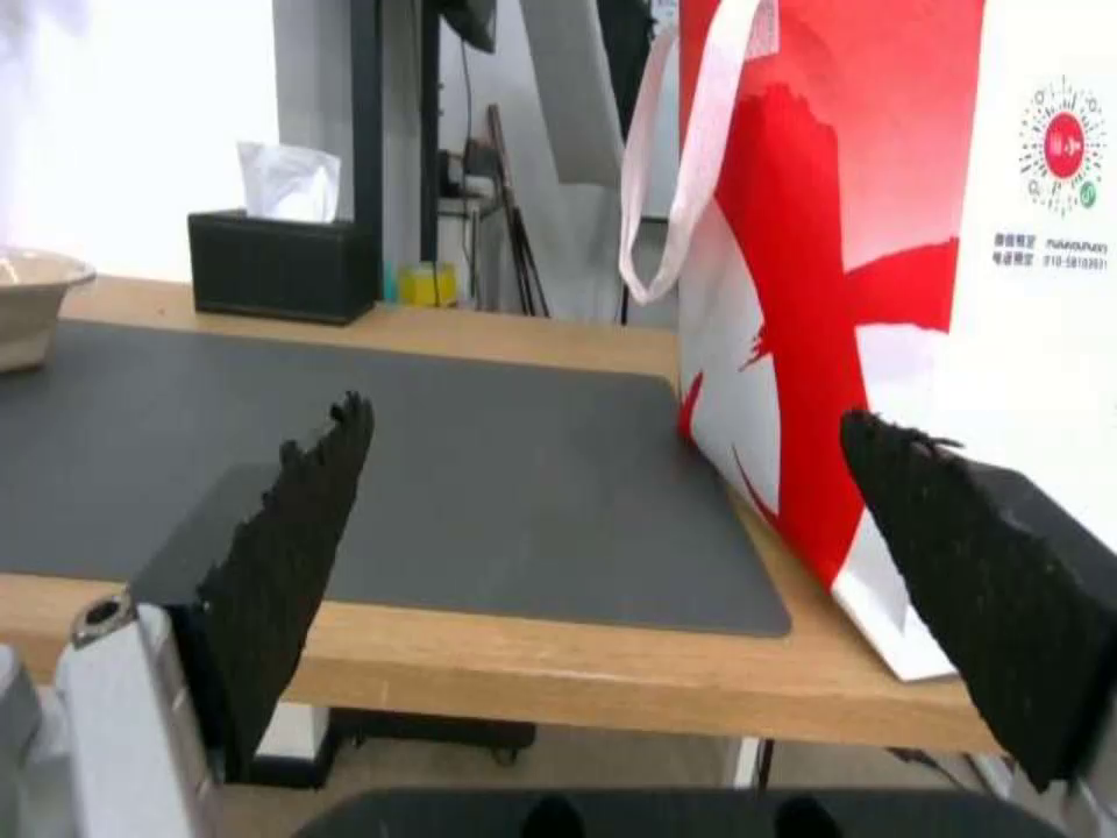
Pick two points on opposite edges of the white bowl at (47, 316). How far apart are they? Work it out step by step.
Real size ≈ 9.3 cm
Opposite edges: (47, 253), (47, 354)
Size in pixels = 354 − 253 = 101 px
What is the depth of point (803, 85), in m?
0.278
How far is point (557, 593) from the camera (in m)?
0.319
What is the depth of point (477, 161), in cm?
248.2
